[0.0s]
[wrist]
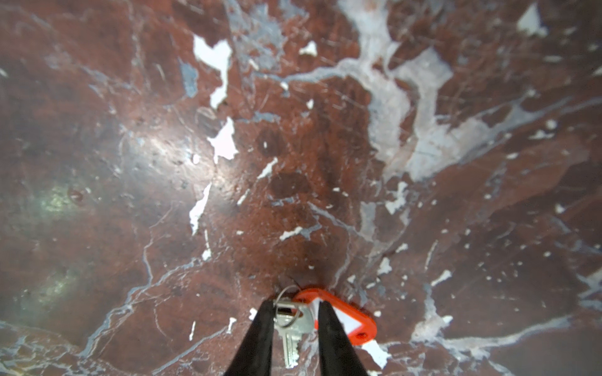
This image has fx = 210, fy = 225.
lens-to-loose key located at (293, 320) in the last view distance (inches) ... 3.9
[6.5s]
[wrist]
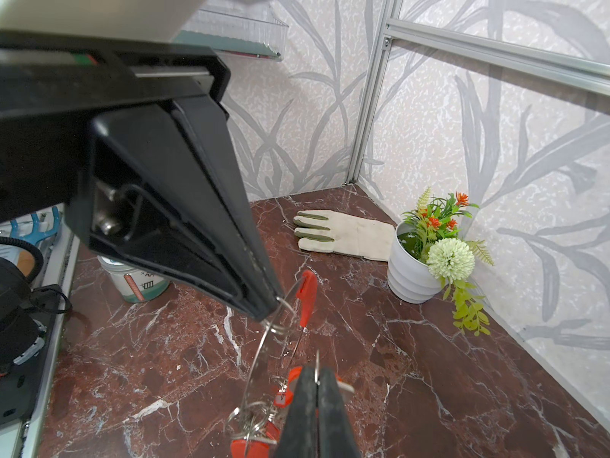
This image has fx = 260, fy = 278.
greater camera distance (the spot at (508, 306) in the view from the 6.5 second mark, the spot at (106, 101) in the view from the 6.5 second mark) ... spot at (508, 306) in the view from the 6.5 second mark
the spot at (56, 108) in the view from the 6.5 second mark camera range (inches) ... 2.5
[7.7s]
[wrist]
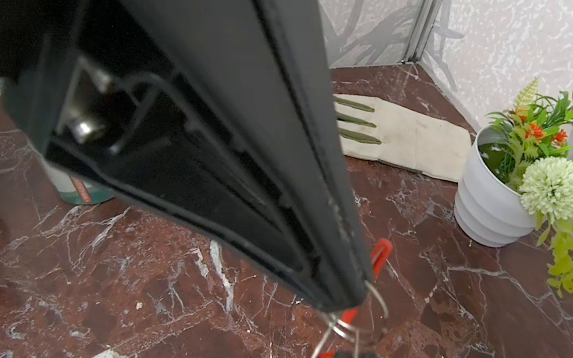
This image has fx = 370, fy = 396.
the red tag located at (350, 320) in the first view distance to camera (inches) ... 4.1
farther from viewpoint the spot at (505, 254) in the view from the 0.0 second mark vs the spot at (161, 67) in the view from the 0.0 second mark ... spot at (505, 254) in the view from the 0.0 second mark
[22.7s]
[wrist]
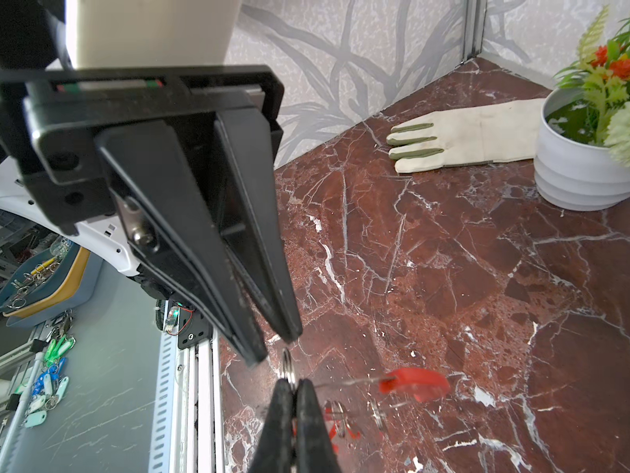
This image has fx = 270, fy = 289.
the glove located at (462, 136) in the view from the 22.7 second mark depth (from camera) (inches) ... 20.1
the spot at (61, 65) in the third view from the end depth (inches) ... 2.8
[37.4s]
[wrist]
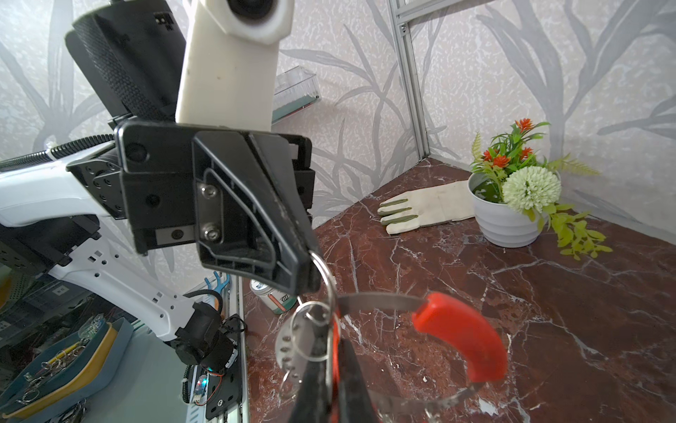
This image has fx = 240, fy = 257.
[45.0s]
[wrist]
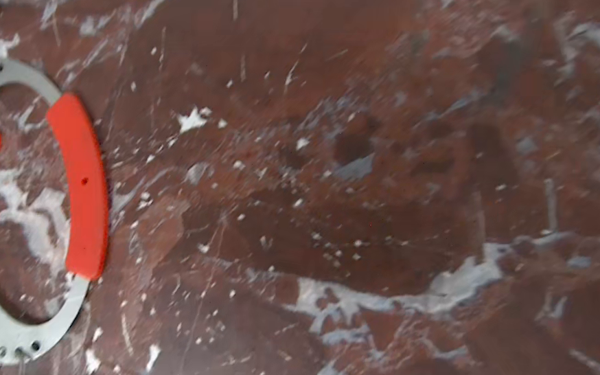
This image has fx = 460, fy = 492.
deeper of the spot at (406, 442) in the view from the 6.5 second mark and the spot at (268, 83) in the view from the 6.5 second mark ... spot at (268, 83) in the view from the 6.5 second mark
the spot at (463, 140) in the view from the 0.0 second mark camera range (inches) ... 2.8
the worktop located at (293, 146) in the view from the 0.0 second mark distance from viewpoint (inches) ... 2.9
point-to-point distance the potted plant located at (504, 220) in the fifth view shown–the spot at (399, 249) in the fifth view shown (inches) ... 8.5
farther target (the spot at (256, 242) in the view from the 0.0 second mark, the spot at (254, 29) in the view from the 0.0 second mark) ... spot at (256, 242) in the view from the 0.0 second mark
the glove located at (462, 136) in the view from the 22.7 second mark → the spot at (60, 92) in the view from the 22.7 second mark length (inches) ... 22.4
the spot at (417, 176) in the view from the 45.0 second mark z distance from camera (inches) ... 8.2
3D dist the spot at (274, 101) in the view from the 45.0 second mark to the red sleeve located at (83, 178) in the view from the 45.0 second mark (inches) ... 3.7
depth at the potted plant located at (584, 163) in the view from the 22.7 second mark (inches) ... 12.7
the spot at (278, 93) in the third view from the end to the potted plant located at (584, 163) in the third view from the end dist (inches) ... 14.6
